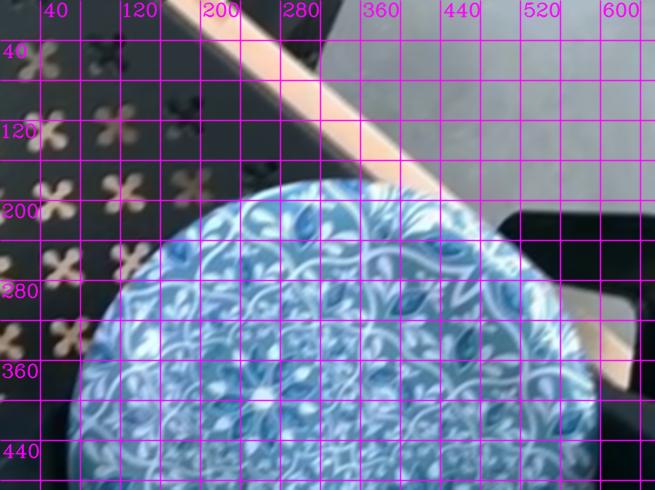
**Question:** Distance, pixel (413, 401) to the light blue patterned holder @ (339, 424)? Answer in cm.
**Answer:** 0.9 centimeters.

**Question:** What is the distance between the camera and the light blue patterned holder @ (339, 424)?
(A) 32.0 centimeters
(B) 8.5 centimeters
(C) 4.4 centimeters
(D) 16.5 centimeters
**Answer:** B

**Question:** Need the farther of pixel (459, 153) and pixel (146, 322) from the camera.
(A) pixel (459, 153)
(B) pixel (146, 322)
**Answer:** A

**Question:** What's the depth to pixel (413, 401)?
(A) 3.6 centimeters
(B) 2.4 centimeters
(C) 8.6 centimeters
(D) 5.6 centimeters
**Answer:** C

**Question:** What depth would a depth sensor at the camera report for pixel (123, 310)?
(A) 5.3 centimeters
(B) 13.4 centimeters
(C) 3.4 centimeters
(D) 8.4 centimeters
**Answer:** D

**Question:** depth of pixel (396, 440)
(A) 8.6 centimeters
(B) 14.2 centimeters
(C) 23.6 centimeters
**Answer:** A

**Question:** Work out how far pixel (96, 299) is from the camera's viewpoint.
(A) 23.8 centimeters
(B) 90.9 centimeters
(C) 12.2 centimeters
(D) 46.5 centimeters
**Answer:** C

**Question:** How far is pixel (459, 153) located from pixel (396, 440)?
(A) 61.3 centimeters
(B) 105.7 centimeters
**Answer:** B

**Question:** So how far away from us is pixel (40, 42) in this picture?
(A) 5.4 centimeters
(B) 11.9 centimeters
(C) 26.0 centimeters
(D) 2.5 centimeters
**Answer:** B

